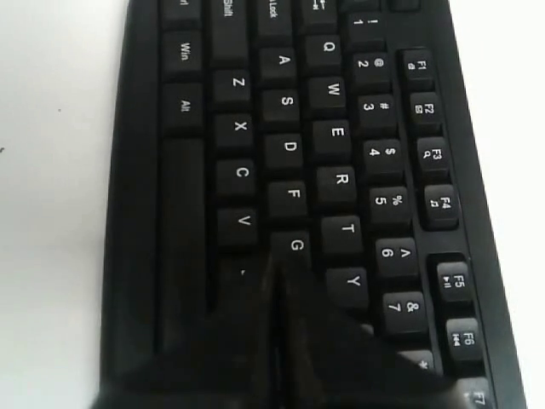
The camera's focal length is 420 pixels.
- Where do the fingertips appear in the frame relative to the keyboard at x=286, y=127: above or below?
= below
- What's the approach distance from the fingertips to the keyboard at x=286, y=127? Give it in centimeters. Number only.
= 5.9
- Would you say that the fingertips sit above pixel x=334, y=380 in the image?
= yes
